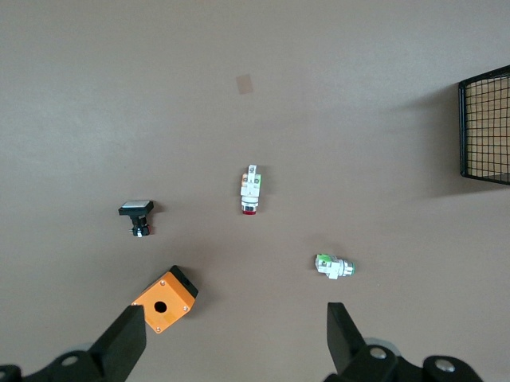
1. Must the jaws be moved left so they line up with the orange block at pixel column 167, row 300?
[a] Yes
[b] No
[a] Yes
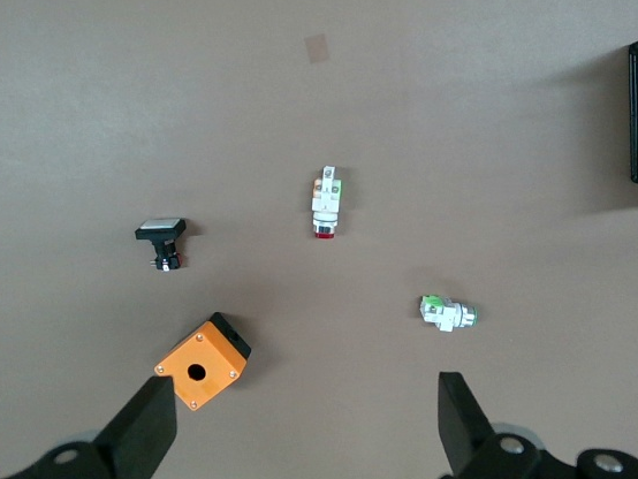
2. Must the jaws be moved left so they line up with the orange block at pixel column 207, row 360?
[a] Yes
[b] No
[a] Yes
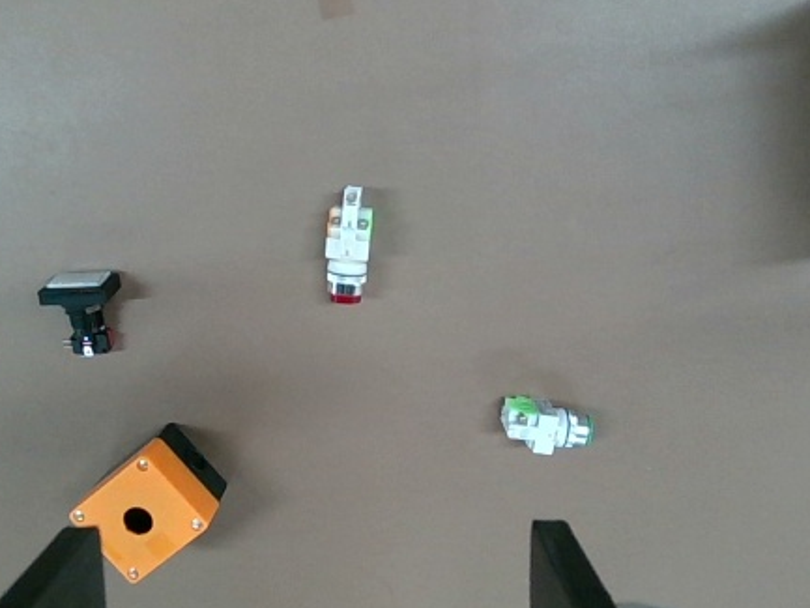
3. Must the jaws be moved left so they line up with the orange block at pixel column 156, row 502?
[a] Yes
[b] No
[a] Yes
